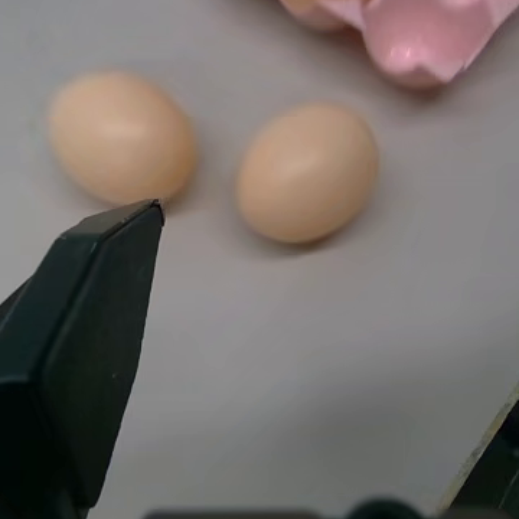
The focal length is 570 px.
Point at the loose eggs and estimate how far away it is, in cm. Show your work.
Position in the image: (304, 169)
Edge pixels: (239, 208), (375, 140)
Apparent size = √((375 − 239)² + (208 − 140)²) = 152 px
Physical size ≈ 4.6 cm
Distance from the camera = focal length × physical size ÷ apparent size = 570 × 4.6 ÷ 152 = 17.2 cm
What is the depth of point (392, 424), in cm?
15.0
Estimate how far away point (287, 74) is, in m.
0.222
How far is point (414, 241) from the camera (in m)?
0.182
